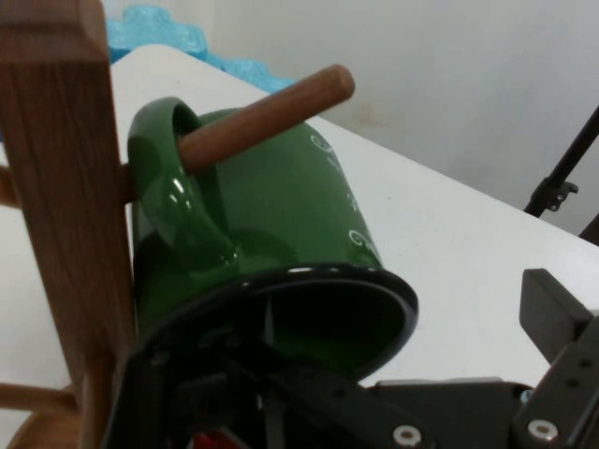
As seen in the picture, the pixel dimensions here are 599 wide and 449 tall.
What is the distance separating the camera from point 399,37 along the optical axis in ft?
3.08

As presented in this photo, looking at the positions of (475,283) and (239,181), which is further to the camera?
(475,283)

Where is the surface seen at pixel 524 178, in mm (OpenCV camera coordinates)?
(405, -82, 1028)

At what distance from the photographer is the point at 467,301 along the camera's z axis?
1.580 ft

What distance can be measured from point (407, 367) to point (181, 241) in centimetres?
33.2

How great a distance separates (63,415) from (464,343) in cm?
29.5

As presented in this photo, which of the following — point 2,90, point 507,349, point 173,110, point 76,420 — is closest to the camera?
point 2,90

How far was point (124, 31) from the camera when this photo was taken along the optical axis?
696 millimetres

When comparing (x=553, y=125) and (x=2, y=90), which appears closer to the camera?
(x=2, y=90)

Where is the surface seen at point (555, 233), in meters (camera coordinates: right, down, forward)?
(0.249, 0.009, 0.557)

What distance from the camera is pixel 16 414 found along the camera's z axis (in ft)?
1.17

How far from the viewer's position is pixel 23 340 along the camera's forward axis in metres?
0.39

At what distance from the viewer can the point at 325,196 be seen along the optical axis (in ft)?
0.55

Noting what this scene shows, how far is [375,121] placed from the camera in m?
1.07

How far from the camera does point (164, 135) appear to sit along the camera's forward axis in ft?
0.46

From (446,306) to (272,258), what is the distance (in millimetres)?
366

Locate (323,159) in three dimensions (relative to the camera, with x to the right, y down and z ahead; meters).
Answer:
(0.008, -0.022, 0.190)

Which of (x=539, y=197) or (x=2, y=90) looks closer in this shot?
(x=2, y=90)

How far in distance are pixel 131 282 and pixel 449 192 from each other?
456 millimetres

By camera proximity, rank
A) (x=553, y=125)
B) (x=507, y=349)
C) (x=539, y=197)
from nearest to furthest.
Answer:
1. (x=507, y=349)
2. (x=539, y=197)
3. (x=553, y=125)

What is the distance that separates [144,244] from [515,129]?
924 mm

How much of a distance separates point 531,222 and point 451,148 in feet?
1.66

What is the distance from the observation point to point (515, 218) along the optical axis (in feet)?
1.84
